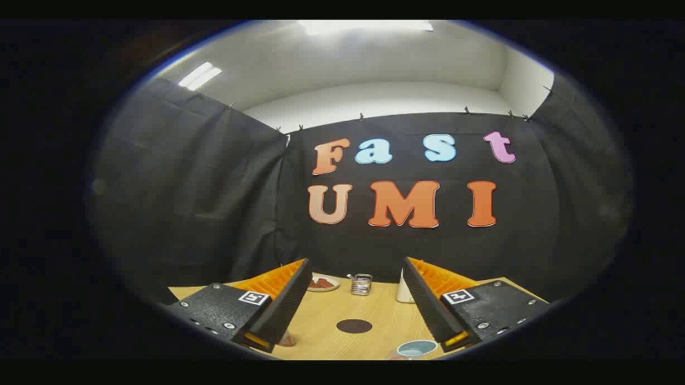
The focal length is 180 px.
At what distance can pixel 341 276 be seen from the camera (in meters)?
1.075

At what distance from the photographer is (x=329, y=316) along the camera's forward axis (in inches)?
21.51

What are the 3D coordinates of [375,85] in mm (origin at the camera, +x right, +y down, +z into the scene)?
(275, -1091, 1342)

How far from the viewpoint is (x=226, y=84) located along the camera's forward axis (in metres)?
1.493

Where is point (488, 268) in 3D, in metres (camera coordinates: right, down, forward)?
(0.750, 0.448, 0.636)

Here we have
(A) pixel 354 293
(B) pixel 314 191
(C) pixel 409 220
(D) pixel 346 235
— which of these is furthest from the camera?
(B) pixel 314 191

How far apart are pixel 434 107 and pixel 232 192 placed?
1567 millimetres

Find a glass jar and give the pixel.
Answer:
(361,284)

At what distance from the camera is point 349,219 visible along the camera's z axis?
112.7cm

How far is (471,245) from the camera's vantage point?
2.391 ft

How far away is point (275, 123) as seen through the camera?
6.077 feet

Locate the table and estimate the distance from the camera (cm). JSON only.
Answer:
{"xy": [325, 318], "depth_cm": 53.4}

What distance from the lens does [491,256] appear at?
650 millimetres

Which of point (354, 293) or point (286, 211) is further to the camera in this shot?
point (286, 211)

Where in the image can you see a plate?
(324, 283)

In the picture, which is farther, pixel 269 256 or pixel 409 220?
pixel 269 256

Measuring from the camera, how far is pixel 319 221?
4.078ft

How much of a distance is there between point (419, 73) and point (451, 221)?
1323 mm

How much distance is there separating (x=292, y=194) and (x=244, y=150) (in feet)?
1.800

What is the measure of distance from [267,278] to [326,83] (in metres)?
1.907
